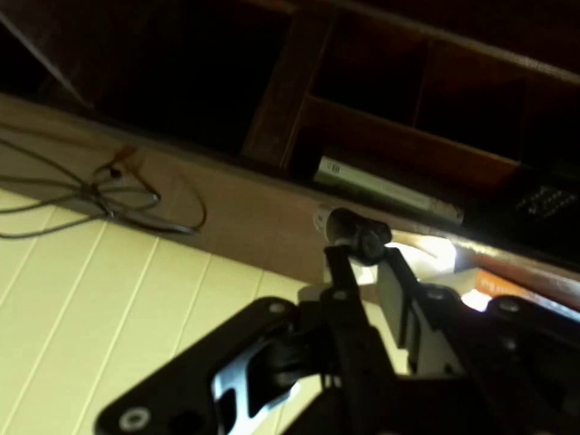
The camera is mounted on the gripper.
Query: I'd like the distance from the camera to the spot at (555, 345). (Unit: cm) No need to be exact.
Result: 11
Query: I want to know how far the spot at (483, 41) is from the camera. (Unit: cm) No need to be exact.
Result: 51
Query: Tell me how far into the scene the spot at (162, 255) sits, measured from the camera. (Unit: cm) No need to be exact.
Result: 65
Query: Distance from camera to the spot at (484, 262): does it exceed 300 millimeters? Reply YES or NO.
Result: YES
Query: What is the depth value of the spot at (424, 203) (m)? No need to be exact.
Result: 0.52
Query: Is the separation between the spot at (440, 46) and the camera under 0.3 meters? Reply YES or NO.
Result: NO
